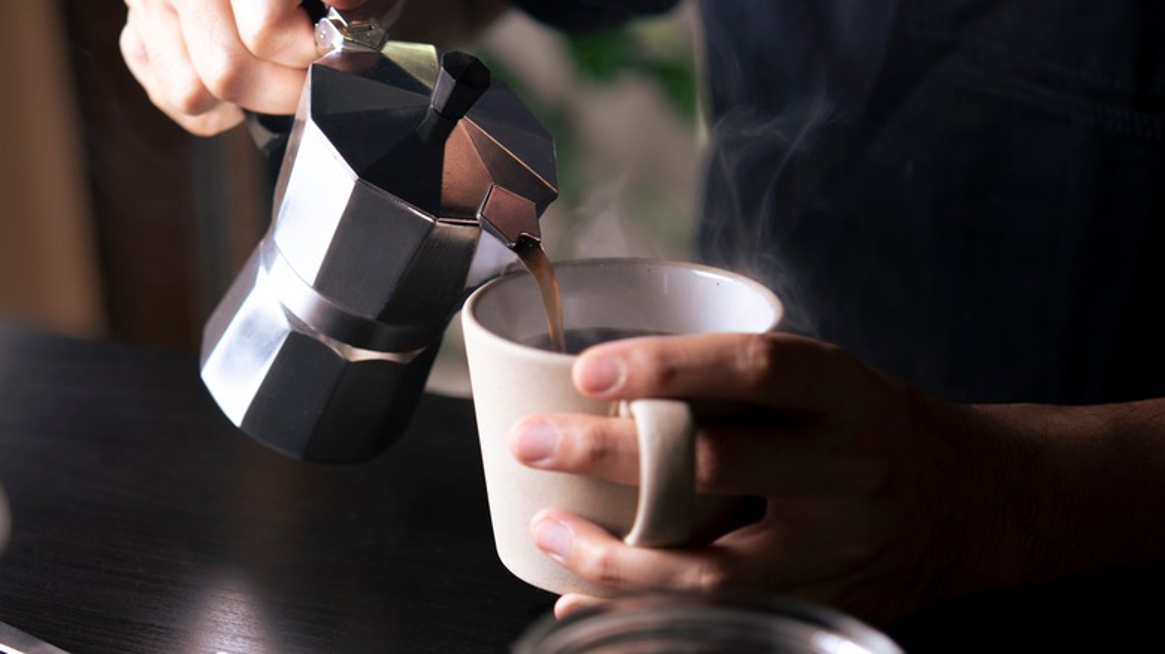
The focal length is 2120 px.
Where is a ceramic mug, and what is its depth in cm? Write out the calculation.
Location: (551, 390)
Opposite edges: (533, 584), (647, 262)
Span in pixels = sqrt((647 - 533)^2 + (584 - 262)^2) = 342 px
Real span ≈ 10.0 cm
Distance = focal length * real span / span in pixels = 2120 * 10.0 / 342 = 62.0 cm
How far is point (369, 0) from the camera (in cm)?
71.5
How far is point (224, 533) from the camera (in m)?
0.719
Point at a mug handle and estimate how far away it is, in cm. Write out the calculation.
Location: (663, 472)
Opposite edges: (663, 400), (663, 545)
Span in pixels = 545 - 400 = 145 px
Real span ≈ 3.8 cm
Distance = focal length * real span / span in pixels = 2120 * 3.8 / 145 = 55.6 cm
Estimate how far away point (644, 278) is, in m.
0.661
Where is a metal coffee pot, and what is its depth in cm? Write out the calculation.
Location: (372, 244)
Opposite edges: (278, 450), (462, 55)
Span in pixels = sqrt((462 - 278)^2 + (450 - 55)^2) = 436 px
Real span ≈ 13.7 cm
Distance = focal length * real span / span in pixels = 2120 * 13.7 / 436 = 66.6 cm
